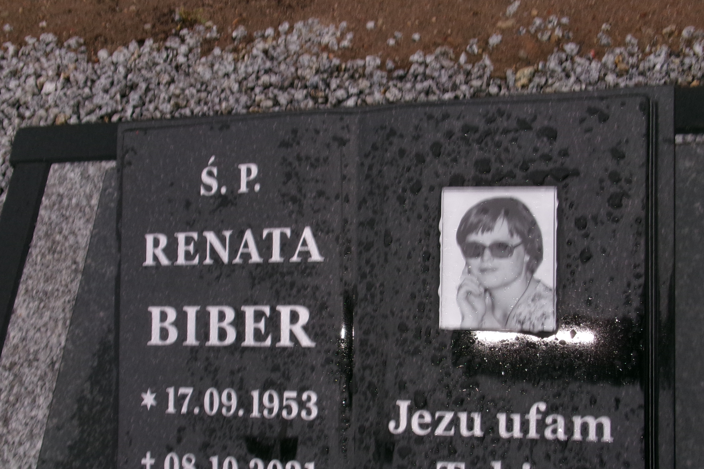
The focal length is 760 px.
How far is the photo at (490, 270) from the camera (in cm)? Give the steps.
Edge pixels: (499, 188), (499, 331)
Real span ≈ 10.5 cm
Span in pixels = 331 - 188 = 143 px
Distance from the camera = focal length · real span / span in pixels = 760 · 10.5 / 143 = 55.8 cm
